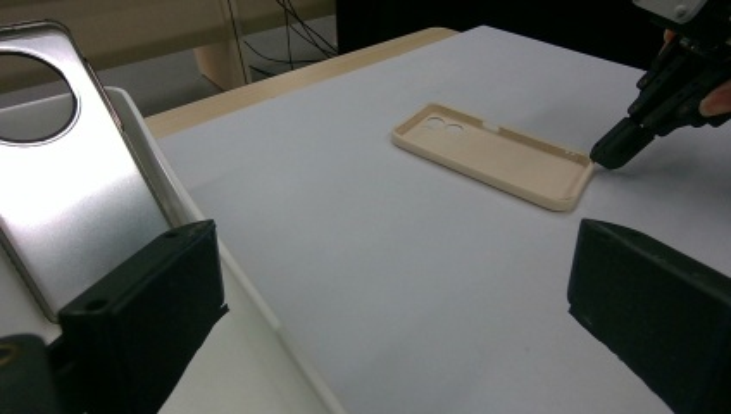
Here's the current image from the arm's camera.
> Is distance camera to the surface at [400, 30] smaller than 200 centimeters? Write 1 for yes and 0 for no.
1
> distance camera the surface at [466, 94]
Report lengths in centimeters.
43.5 centimeters
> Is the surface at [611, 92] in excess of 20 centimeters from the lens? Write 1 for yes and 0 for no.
1
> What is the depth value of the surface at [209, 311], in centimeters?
8.4 centimeters
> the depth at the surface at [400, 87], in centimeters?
45.0 centimeters
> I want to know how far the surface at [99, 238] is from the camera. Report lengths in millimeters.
223 millimeters
